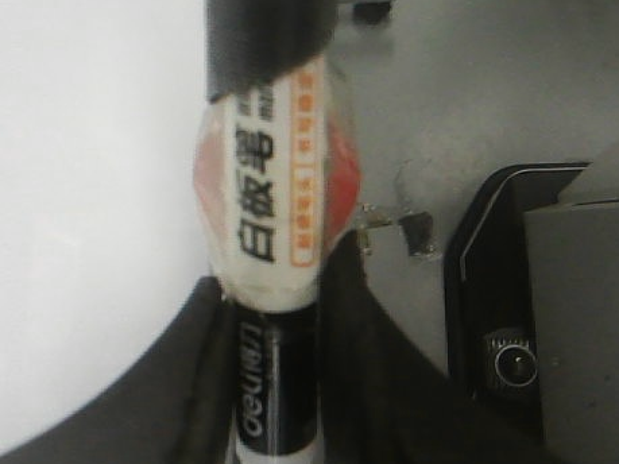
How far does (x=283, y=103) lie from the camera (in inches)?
3.61

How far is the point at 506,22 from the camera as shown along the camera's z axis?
3.507ft

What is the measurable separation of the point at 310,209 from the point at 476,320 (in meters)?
0.838

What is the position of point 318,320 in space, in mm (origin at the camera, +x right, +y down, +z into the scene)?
(2, 14, 111)

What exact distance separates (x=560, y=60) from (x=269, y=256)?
1.067 metres

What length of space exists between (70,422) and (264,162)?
1.66 inches

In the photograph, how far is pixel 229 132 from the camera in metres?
0.094

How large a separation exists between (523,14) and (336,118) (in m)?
1.077

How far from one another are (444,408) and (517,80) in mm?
1057

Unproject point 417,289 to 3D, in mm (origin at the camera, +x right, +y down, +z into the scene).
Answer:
(162, 85, 1018)

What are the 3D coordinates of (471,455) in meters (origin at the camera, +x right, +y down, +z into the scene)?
(0.016, 0.022, 0.068)

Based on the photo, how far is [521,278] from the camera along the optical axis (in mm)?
873

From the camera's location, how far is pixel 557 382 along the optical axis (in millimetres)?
782

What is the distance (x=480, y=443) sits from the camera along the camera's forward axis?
0.071m

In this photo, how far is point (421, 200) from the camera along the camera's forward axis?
3.389 feet

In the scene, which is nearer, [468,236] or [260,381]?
[260,381]

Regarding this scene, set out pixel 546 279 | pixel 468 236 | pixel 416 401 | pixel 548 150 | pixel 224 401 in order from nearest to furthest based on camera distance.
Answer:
pixel 416 401, pixel 224 401, pixel 546 279, pixel 468 236, pixel 548 150

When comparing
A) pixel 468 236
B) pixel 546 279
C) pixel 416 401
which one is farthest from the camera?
pixel 468 236

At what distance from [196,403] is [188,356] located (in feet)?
0.040

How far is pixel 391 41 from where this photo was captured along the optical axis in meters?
1.085

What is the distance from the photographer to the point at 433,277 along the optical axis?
1.016 metres

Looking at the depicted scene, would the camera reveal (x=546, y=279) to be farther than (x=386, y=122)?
No

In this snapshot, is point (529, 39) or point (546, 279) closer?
point (546, 279)
